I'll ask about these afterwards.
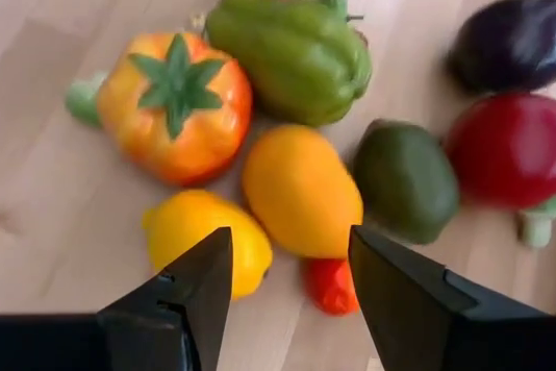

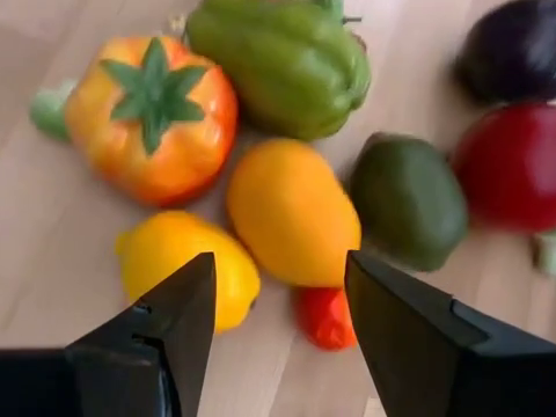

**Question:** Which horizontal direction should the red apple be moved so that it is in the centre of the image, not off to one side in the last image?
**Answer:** left

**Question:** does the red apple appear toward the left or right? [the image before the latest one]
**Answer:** right

